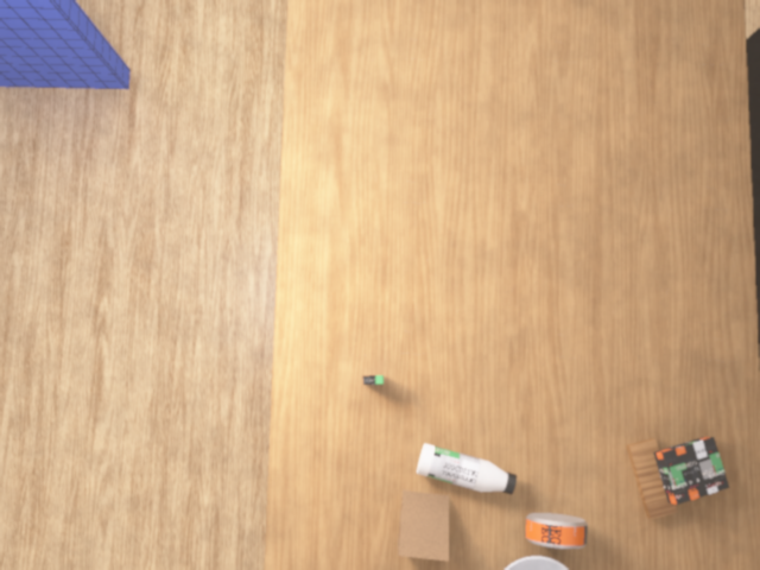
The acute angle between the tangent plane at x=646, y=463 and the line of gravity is 90 degrees.
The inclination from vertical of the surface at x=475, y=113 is 90 degrees.
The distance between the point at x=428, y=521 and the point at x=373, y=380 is 0.215 m.
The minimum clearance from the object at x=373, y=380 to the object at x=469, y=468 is 0.105 m.
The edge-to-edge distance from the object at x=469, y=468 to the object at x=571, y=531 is 0.036 m.
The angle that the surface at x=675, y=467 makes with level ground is 12 degrees.
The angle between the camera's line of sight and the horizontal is 82 degrees.
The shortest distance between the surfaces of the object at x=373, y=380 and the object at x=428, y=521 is 0.159 m.
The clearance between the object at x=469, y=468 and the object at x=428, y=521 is 0.026 m.
